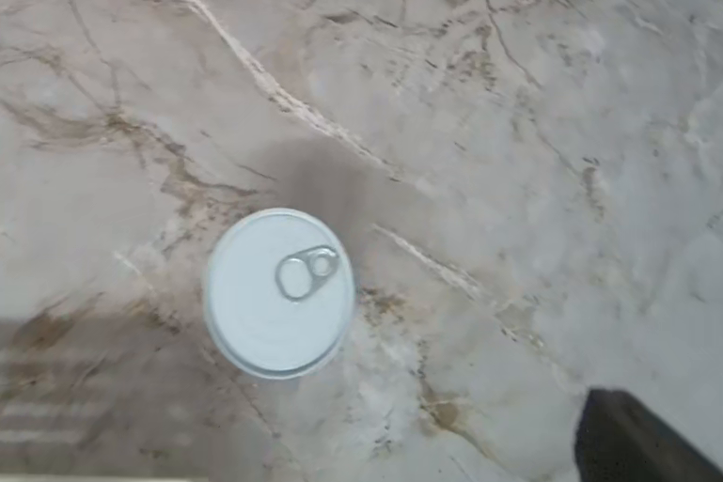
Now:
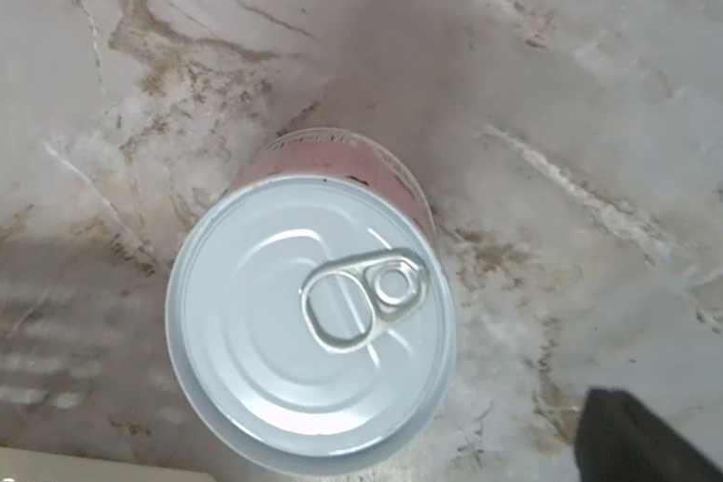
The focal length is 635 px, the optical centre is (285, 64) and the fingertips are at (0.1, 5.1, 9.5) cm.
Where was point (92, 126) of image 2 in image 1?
[146, 239]
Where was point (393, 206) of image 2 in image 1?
[322, 226]
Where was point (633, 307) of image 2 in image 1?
[466, 329]
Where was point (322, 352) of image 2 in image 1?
[287, 307]
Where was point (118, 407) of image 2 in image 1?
[145, 437]
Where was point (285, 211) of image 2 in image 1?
[266, 233]
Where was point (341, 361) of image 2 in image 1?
[297, 310]
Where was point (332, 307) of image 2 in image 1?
[291, 279]
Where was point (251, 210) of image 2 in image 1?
[247, 235]
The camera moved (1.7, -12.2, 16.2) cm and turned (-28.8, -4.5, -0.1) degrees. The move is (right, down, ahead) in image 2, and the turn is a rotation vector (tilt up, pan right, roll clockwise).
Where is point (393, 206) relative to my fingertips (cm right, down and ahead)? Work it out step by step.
Same point in image 1: (322, 226)
Lens distortion: small
With the camera's turn undone = (322, 226) rotated by (28.8, 4.5, 0.1) degrees = (373, -100)
Parallax in y = -100 − 206 = -306 px
Pixels from centre = -100 − 64 = -164 px
Depth = (focal length × move down − pixels from centre × move ahead) / parallax = (635 × (-12.2) − (-164) × 16.2) / (-306) = (-7747 − (-2656.8)) / (-306) = -5090.2 / (-306) = 16.6 cm
Right of the camera ≈ 2.8 cm
Down from the camera ≈ 3.5 cm
Offset = (right, down, depth) − fingertips = (2.8, 3.5, 16.6) − (0.1, 5.1, 9.5) = (2.7, -1.6, 7.1) cm
Between the fingers? no
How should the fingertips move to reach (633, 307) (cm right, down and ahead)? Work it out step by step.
Same point in image 1: (466, 329)
Lens distortion: small
With the camera's turn undone = (466, 329) rotated by (28.8, 4.5, 0.1) degrees = (506, -2)
Parallax in y = -2 − 307 = -309 px
Pixels from centre = -2 − 64 = -66 px
Depth = (focal length × move down − pixels from centre × move ahead) / parallax = (635 × (-12.2) − (-66) × 16.2) / (-309) = (-7747 − (-1069.2)) / (-309) = -6677.8 / (-309) = 21.6 cm
Right of the camera ≈ 11.9 cm
Down from the camera ≈ 7.7 cm
Offset = (right, down, depth) − fingertips = (11.9, 7.7, 21.6) − (0.1, 5.1, 9.5) = (11.8, 2.6, 12.1) cm
Between the fingers? no
